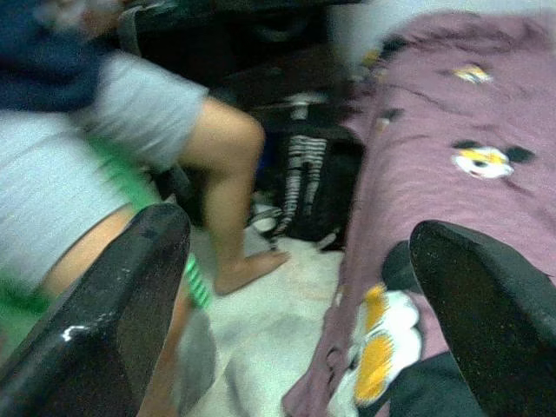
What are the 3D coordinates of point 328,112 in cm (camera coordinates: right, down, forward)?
(14.1, -27.7, 101.6)

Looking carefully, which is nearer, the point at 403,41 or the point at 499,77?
the point at 499,77

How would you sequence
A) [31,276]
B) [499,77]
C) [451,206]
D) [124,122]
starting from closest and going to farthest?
[31,276] < [451,206] < [124,122] < [499,77]

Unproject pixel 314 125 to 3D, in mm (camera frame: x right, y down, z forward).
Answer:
(97, -237, 1007)

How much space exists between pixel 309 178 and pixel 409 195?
1.502 ft

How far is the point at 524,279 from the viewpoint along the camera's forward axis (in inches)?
2.57

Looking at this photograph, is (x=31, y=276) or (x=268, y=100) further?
(x=268, y=100)

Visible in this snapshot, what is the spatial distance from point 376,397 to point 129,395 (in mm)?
365

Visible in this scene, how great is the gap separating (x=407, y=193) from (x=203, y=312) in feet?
2.07

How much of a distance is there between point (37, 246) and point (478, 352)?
434 mm

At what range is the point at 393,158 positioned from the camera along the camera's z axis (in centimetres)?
68.4

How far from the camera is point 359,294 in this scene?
546mm

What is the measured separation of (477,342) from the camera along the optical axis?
73 mm

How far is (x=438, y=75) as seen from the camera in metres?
0.95

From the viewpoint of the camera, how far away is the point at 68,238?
1.285 feet

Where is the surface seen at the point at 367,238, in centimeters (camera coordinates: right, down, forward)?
(15.1, 5.1, 61.1)

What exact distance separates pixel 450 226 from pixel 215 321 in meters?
0.92

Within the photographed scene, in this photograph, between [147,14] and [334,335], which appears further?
[147,14]

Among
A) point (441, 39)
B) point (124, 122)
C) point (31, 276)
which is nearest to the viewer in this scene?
point (31, 276)

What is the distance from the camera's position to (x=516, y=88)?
0.84m

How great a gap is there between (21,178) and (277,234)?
0.78 m

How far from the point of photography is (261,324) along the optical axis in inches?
35.81

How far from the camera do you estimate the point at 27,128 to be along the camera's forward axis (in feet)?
1.48
